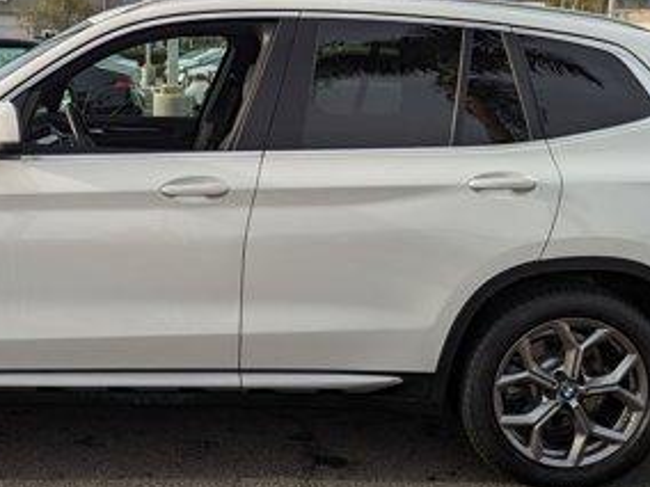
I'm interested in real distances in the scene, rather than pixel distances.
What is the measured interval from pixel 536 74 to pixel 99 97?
202 centimetres

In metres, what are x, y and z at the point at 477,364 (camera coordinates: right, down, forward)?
(0.53, 0.43, 3.68)

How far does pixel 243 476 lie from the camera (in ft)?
12.5

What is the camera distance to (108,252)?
3.35 m

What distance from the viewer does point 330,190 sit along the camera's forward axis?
3.46 metres

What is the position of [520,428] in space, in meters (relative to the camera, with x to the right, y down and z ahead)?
(0.70, 0.67, 3.79)

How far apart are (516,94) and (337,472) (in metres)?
1.57

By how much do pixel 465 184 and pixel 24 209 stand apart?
1.53 metres

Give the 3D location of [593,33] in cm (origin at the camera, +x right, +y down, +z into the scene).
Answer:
(98, -78, 384)

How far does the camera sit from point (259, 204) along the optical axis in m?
3.43

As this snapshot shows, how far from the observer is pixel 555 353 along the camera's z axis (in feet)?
12.5

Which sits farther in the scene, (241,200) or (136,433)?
(136,433)

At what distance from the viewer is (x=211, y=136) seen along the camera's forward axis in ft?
12.0

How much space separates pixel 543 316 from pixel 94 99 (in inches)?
87.3

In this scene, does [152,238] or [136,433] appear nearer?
[152,238]

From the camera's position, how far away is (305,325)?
353 cm

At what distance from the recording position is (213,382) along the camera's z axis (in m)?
3.52

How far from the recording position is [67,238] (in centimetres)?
333

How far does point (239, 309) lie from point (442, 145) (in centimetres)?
93

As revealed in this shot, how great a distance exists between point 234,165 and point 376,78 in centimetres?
62
